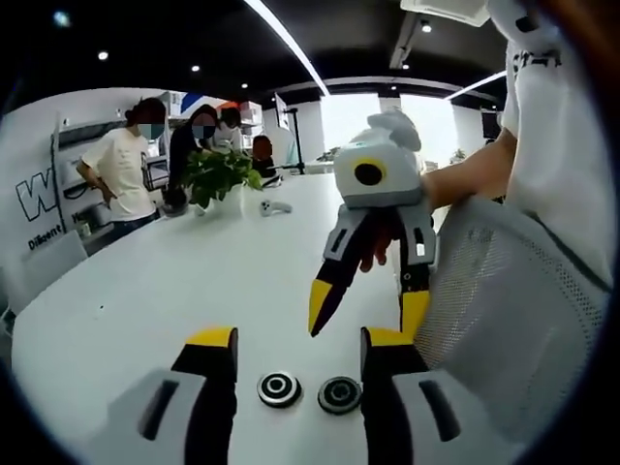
Going straight from the spot at [168, 297] to the potted plant seen at [218, 174] covers 54.4 cm.
The 3D distance between the spot at [224, 123] and the spot at [379, 78] comes to 439.3 cm.
The camera sees the potted plant seen at [218, 174] at a depth of 72.7 cm.
Comparing the spot at [168, 297] and the spot at [467, 182], the smaller distance from the camera belongs to the spot at [467, 182].
Of the spot at [477, 221] and the spot at [284, 330], the shallower in depth is the spot at [477, 221].
